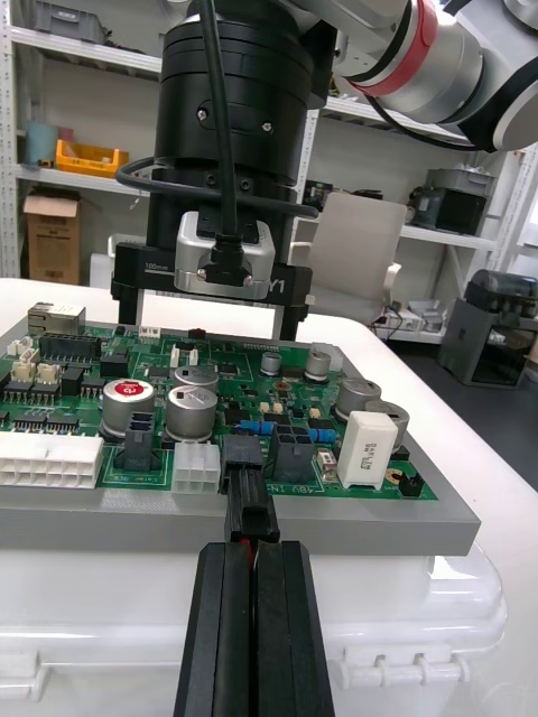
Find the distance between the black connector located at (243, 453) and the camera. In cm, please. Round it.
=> 14
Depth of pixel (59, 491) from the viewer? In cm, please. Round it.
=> 13
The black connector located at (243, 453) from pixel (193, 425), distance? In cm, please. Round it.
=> 3
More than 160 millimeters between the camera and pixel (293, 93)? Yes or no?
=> yes
